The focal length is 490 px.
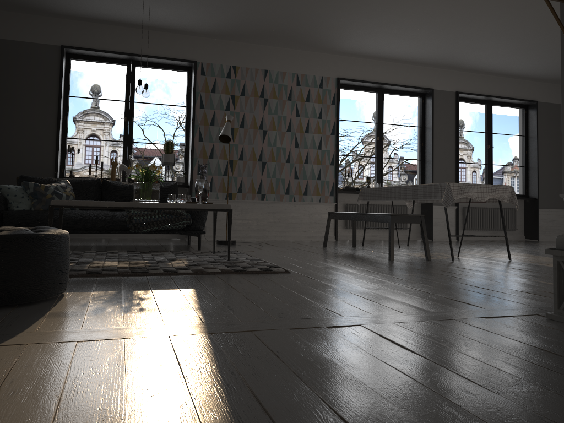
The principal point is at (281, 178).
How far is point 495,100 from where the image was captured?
906 centimetres

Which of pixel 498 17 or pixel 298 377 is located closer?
pixel 298 377

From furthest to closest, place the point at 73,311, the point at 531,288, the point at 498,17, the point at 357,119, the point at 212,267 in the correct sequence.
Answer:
the point at 357,119, the point at 498,17, the point at 212,267, the point at 531,288, the point at 73,311

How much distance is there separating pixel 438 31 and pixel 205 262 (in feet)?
15.7

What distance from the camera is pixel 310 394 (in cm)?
127

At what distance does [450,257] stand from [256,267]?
8.29ft

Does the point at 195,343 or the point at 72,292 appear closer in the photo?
the point at 195,343

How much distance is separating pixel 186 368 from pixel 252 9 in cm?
546

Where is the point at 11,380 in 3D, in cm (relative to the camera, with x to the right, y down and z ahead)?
(-73, 55, 132)

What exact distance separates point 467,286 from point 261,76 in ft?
16.7

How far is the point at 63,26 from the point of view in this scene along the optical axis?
21.8 ft

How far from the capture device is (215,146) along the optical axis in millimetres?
7218

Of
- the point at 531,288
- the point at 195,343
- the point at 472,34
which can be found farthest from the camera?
the point at 472,34

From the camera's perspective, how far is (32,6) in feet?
20.6

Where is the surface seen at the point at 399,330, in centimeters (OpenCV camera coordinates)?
(48, 62, 197)

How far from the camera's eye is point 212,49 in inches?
287

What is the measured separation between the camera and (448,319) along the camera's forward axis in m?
2.20

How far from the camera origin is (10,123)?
638 cm

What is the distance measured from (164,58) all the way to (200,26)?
2.29ft

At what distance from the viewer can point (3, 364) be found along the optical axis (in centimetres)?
145

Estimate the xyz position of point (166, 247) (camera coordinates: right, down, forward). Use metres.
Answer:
(-1.36, 0.81, 5.74)

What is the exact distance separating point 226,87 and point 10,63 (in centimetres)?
289
